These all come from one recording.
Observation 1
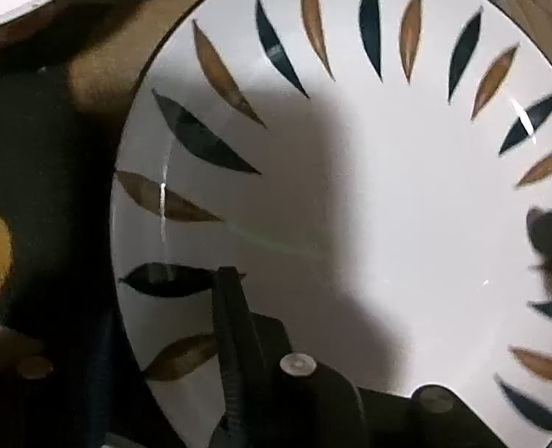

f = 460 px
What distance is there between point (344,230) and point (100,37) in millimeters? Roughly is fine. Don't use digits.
one hundred seven millimetres
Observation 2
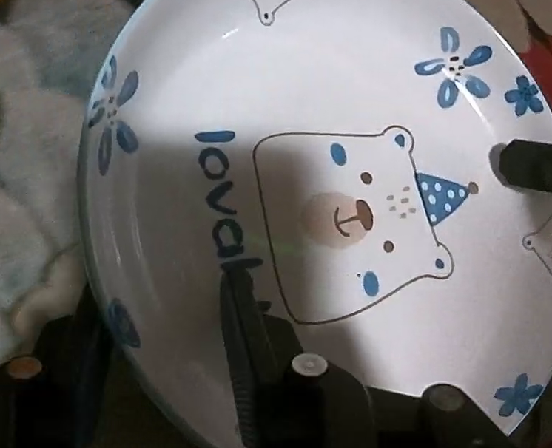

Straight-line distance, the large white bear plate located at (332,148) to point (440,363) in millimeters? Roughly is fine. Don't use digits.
eighty-nine millimetres
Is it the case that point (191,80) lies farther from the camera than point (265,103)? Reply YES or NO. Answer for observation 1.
NO
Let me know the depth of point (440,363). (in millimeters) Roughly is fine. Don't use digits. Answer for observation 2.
one hundred fifty-six millimetres
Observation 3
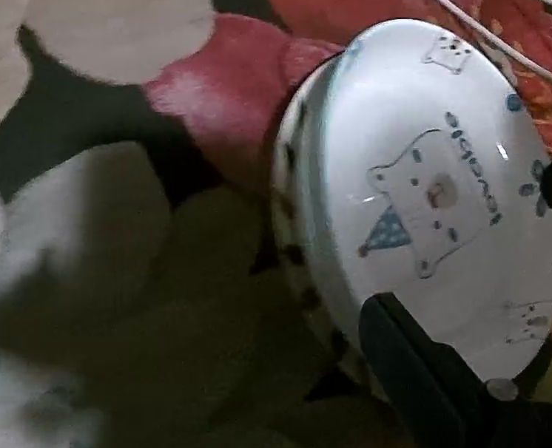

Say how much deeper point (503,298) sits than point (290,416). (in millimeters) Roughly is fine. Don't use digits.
thirty-seven millimetres
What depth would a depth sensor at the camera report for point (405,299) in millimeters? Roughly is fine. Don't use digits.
two hundred seven millimetres
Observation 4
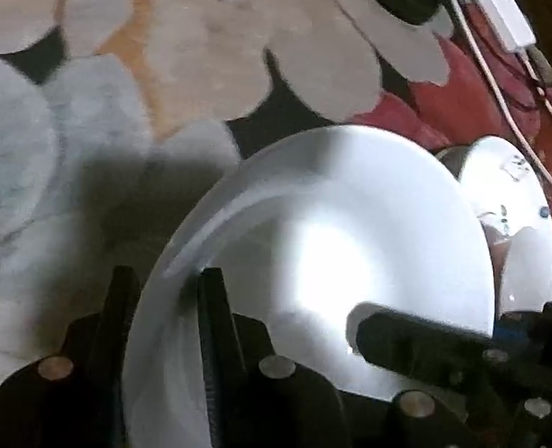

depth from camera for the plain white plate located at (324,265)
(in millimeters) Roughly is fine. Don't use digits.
one hundred forty-nine millimetres
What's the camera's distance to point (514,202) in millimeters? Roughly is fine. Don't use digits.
three hundred seventy-two millimetres
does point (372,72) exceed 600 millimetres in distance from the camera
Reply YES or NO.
NO
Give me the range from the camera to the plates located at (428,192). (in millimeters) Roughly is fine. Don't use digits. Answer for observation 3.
two hundred twenty-nine millimetres
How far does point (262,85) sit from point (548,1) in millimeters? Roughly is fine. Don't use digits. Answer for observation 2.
four hundred thirty-one millimetres
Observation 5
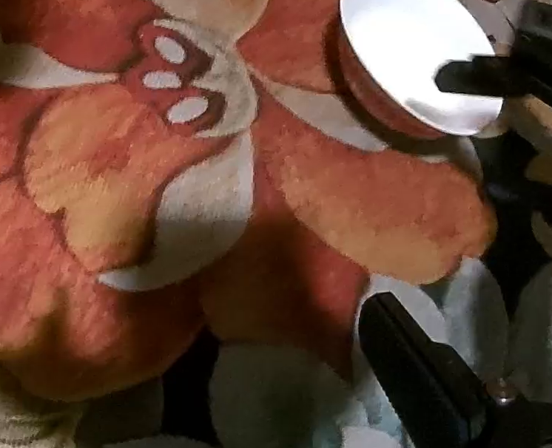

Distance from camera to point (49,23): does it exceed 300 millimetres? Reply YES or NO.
NO
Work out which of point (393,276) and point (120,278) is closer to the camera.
point (120,278)
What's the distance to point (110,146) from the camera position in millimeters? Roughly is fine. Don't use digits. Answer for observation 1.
one hundred thirty-six millimetres
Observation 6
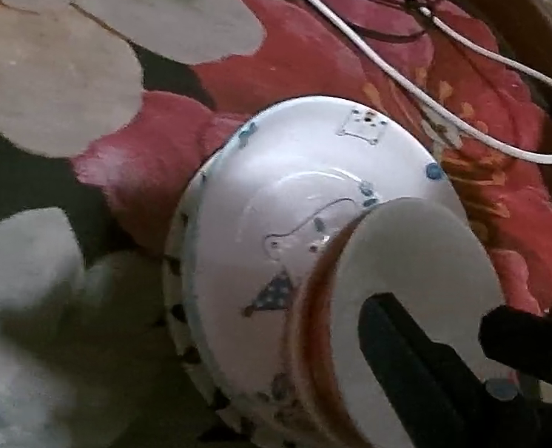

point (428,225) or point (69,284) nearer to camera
point (428,225)
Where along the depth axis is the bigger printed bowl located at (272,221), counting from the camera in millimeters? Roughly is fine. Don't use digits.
two hundred forty millimetres
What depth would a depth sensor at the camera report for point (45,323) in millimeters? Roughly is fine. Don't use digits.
two hundred six millimetres
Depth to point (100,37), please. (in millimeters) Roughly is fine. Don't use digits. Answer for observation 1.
one hundred thirty-nine millimetres
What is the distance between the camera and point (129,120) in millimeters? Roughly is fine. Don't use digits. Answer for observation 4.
two hundred forty-eight millimetres
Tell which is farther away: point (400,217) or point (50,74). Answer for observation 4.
point (50,74)
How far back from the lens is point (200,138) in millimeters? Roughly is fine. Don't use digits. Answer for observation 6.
two hundred seventy-seven millimetres
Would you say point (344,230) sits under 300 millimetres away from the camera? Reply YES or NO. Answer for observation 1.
YES
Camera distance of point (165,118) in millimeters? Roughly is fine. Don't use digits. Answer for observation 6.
two hundred seventy-one millimetres
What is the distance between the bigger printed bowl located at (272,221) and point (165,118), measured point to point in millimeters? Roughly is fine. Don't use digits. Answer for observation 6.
ninety-seven millimetres
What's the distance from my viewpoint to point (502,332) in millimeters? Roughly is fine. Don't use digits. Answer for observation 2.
one hundred sixty-one millimetres
